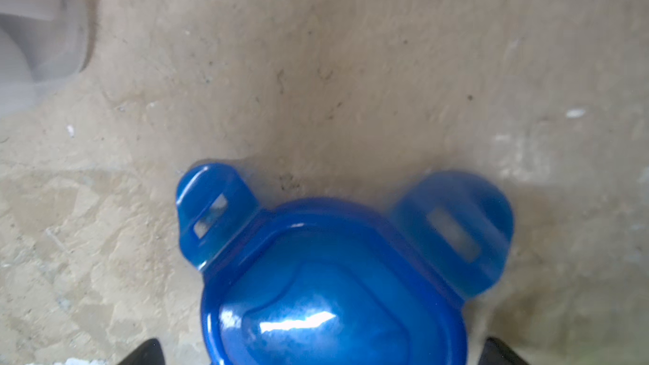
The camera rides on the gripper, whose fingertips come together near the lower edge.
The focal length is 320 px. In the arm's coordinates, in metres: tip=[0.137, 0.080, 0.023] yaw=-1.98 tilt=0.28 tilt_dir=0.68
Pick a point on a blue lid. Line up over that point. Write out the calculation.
Blue lid: at (336, 291)
Going straight down, the gripper lands at: (328, 332)
Error right in the image: about 0.001 m
Error up in the image: about 0.015 m
Image right, in the arm's axes = (cos(yaw), sin(yaw)) = (cos(-1.98), sin(-1.98)) = (-0.398, -0.917)
Image up, in the arm's axes = (-sin(yaw), cos(yaw)) = (0.917, -0.398)
Move = error right * image right + error up * image up = 0.001 * (-0.398, -0.917) + 0.015 * (0.917, -0.398) = (0.013, -0.007) m
Target = tip + move = (0.137, 0.080) + (0.013, -0.007) = (0.150, 0.073) m
Length of the move = sqrt(0.013^2 + (-0.007)^2) = 0.015 m
Lined up before moving (within 0.02 m)? 0.015 < 0.02, so yes
